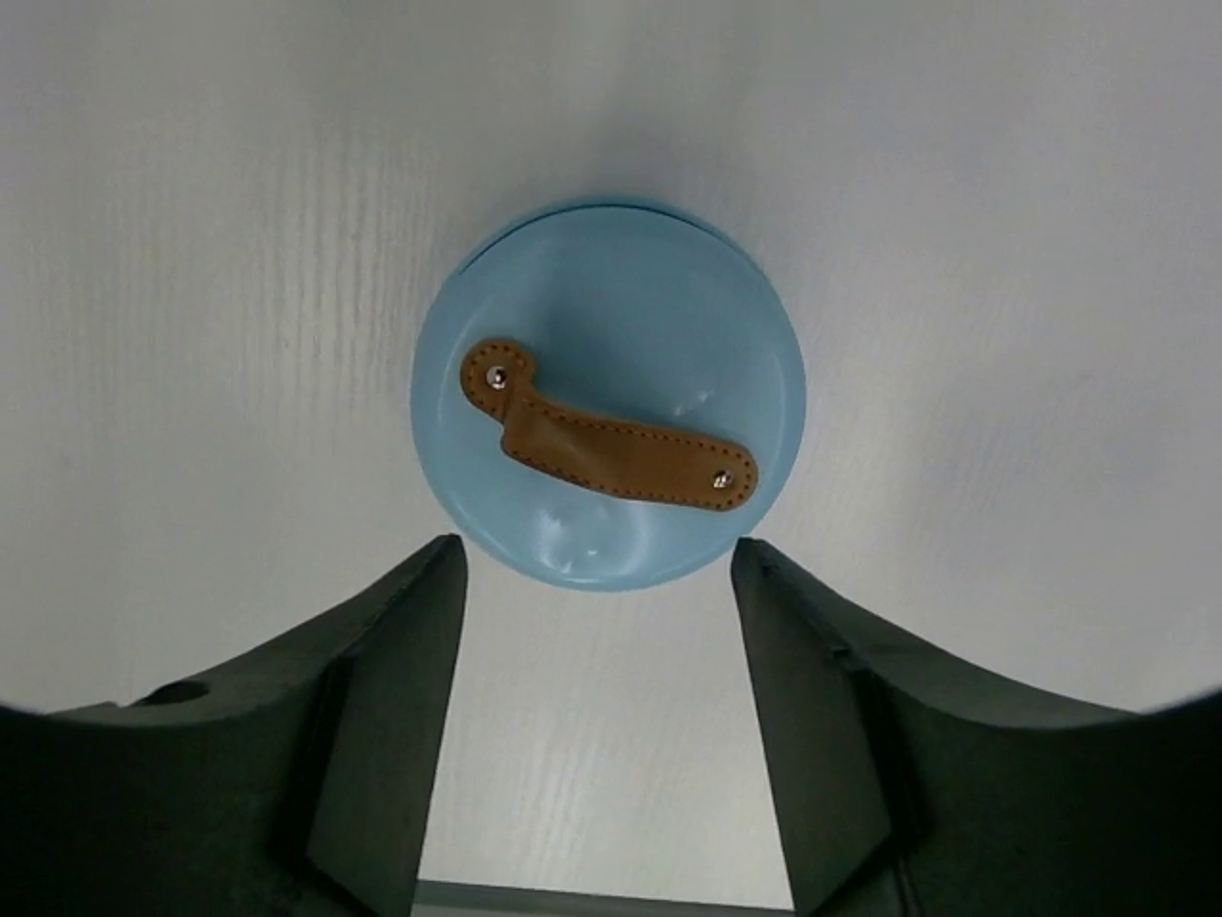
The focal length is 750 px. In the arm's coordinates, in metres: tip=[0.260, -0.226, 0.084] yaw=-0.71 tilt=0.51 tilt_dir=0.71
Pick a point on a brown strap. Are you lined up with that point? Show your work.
Brown strap: at (625, 459)
Going straight down, the gripper lands at: (593, 492)
Error right in the picture ~ 0.007 m
Error up in the picture ~ 0.009 m
Picture right, in the arm's axes = (cos(yaw), sin(yaw)) = (cos(-0.71), sin(-0.71)) = (0.758, -0.652)
Picture up, in the arm's axes = (-sin(yaw), cos(yaw)) = (0.652, 0.758)
Move = error right * picture right + error up * picture up = 0.007 * (0.758, -0.652) + 0.009 * (0.652, 0.758) = (0.011, 0.002) m
New position = tip + move = (0.260, -0.226) + (0.011, 0.002) = (0.271, -0.224) m
Distance to move = sqrt(0.011**2 + 0.002**2) = 0.011 m
Lined up (within 0.02 m)? 0.011 < 0.02, so yes
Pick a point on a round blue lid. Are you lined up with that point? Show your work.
Round blue lid: at (646, 319)
Going straight down, the gripper lands at: (593, 492)
Error right in the picture ~ 0.013 m
Error up in the picture ~ 0.040 m
Picture right, in the arm's axes = (cos(yaw), sin(yaw)) = (cos(-0.71), sin(-0.71)) = (0.758, -0.652)
Picture up, in the arm's axes = (-sin(yaw), cos(yaw)) = (0.652, 0.758)
Move = error right * picture right + error up * picture up = 0.013 * (0.758, -0.652) + 0.040 * (0.652, 0.758) = (0.036, 0.022) m
New position = tip + move = (0.260, -0.226) + (0.036, 0.022) = (0.296, -0.204) m
Distance to move = sqrt(0.036**2 + 0.022**2) = 0.042 m
Lined up (within 0.02 m)? 0.042 >= 0.02, so no
